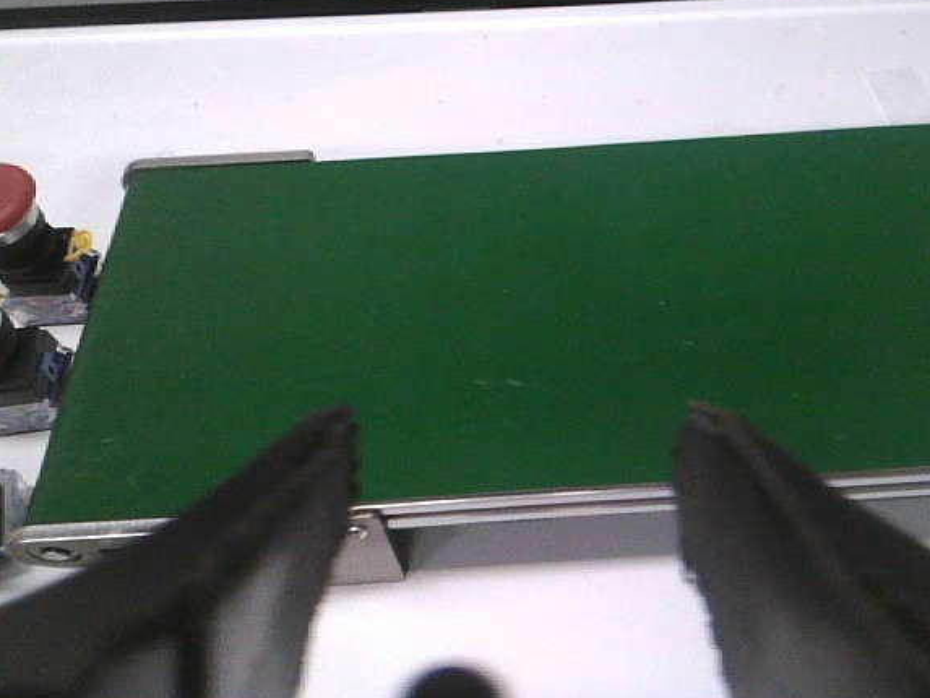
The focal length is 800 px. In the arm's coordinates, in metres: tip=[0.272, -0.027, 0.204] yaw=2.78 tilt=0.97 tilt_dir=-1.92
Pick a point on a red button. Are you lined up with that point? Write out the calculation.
Red button: at (17, 187)
Spot straight below the gripper: (509, 669)
Gap right in the image ~ -0.200 m
Gap up in the image ~ 0.176 m
Image right, in the arm's axes = (cos(yaw), sin(yaw)) = (cos(2.78), sin(2.78)) = (-0.935, 0.354)
Image up, in the arm's axes = (-sin(yaw), cos(yaw)) = (-0.354, -0.935)
Move = gap right * image right + gap up * image up = -0.200 * (-0.935, 0.354) + 0.176 * (-0.354, -0.935) = (0.125, -0.235) m
New position = tip + move = (0.272, -0.027) + (0.125, -0.235) = (0.397, -0.262) m
Length of the move = sqrt(0.125**2 + (-0.235)**2) = 0.266 m
Lined up (within 0.02 m)? 0.266 >= 0.02, so no
